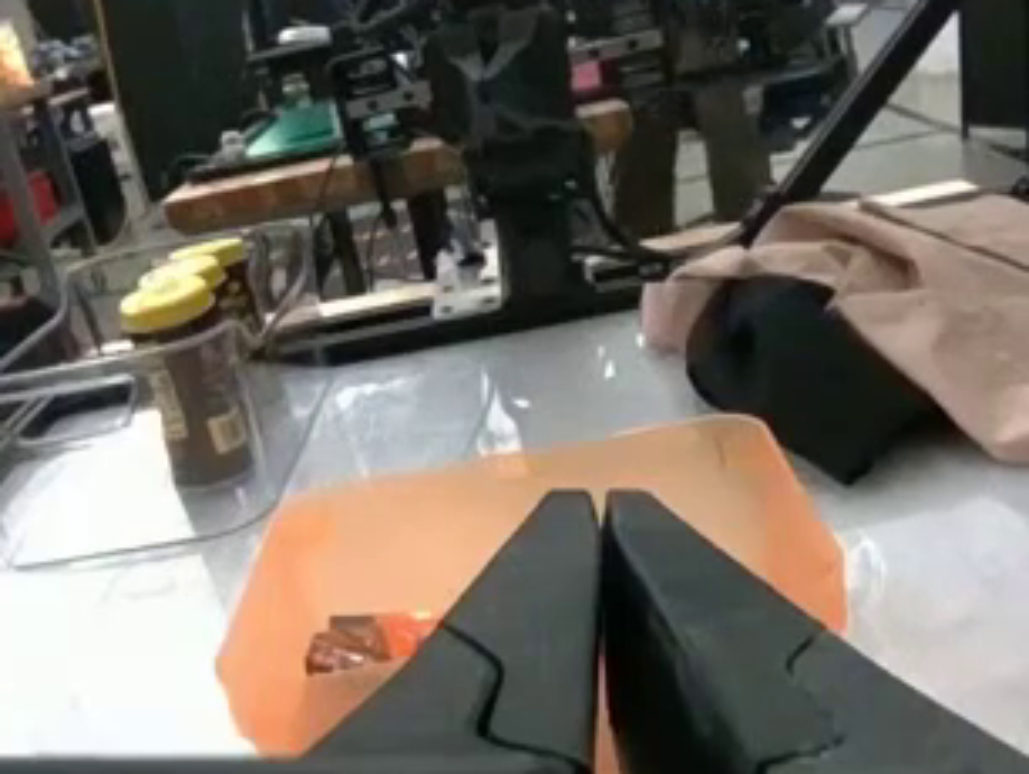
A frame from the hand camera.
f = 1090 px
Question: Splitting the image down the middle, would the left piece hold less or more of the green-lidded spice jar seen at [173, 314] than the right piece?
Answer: more

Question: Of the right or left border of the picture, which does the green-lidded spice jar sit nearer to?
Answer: left

